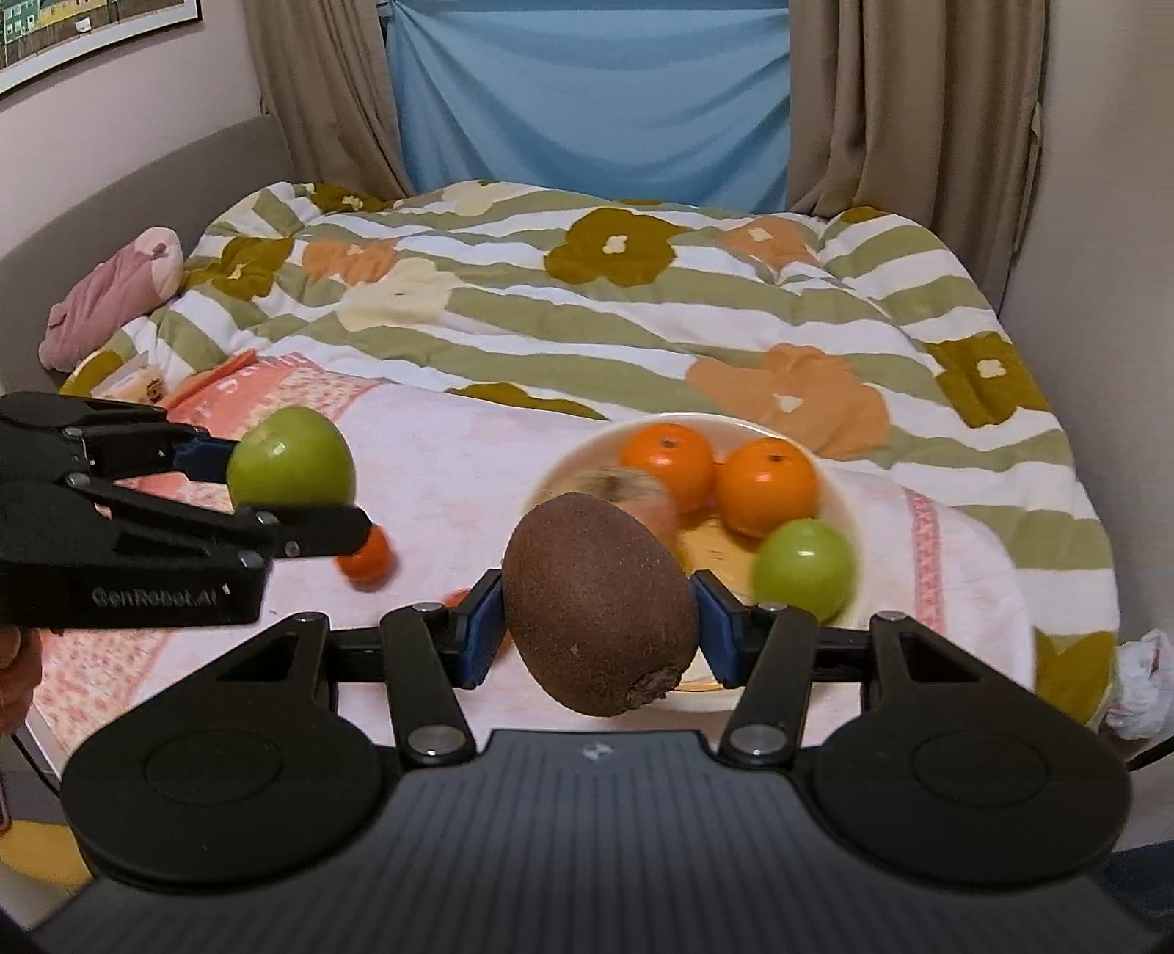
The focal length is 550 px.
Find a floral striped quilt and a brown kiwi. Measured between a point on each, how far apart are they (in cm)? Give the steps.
Floral striped quilt: at (850, 336), depth ≈ 74.7 cm
Brown kiwi: at (601, 607), depth ≈ 11.5 cm
Offset in the image plane ≈ 43.5 cm
Depth offset = 74.7 - 11.5 = 63.2 cm
Distance = √(offset in the image plane² + depth offset²) = √(43.5² + 63.2²) = 76.7 cm
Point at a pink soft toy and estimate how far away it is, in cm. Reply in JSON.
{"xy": [140, 279], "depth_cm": 79.2}
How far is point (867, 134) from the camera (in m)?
0.890
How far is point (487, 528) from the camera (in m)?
0.341
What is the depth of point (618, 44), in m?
1.146
